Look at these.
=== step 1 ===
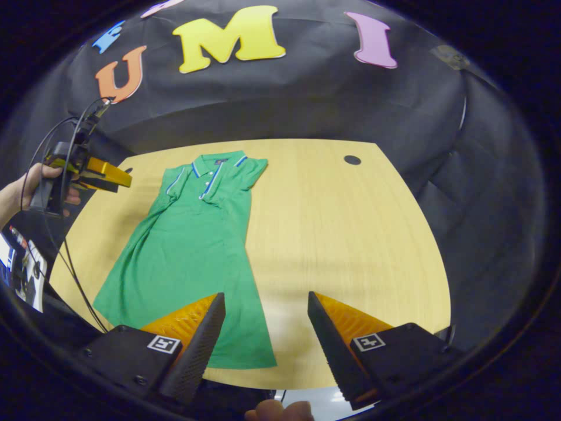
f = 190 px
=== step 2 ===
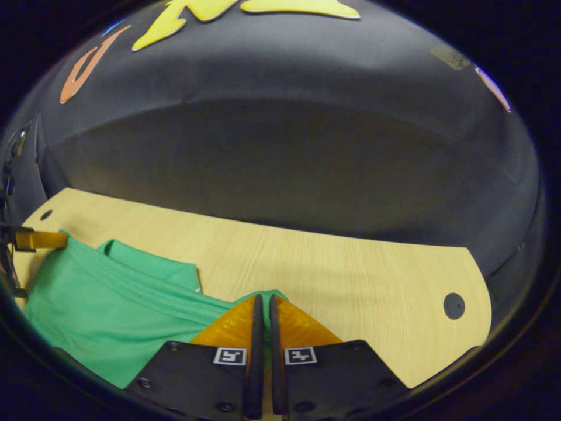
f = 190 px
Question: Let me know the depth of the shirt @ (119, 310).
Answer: 0.104 m

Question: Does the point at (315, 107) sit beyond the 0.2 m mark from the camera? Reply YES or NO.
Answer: NO

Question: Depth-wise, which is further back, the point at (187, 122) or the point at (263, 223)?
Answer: the point at (263, 223)

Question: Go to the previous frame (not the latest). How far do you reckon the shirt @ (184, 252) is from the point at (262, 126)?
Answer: 0.526 m

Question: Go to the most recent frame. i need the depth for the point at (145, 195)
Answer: 0.256 m

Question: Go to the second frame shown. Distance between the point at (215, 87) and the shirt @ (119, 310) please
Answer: 0.279 m

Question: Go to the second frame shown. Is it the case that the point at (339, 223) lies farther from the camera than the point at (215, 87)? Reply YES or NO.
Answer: YES

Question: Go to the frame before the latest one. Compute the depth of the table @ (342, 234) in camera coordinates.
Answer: 0.337 m

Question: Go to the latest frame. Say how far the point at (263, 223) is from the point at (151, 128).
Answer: 0.219 m

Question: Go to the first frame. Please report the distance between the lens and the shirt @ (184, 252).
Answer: 0.307 m

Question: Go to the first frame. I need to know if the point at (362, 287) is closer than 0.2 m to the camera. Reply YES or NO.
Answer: NO

